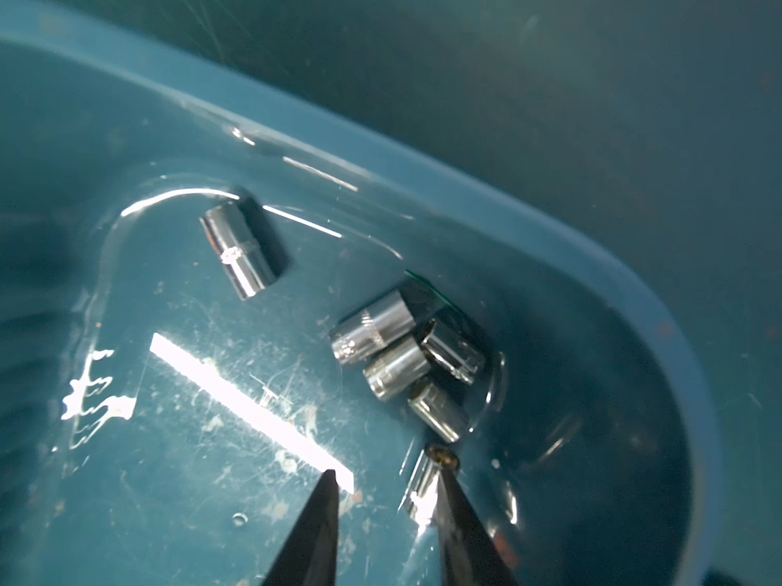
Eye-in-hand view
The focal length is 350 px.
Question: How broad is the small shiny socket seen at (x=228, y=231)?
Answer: 1.1 cm.

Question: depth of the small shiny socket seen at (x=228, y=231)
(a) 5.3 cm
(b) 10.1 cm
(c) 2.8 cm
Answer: (b)

